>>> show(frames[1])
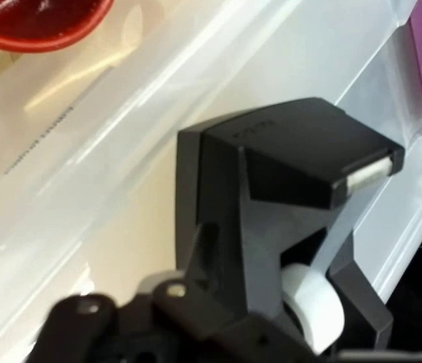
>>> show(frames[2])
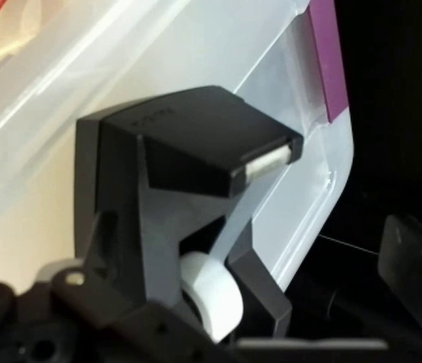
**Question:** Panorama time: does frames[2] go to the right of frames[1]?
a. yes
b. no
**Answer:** a

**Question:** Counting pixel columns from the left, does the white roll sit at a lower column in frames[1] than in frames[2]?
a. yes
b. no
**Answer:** b

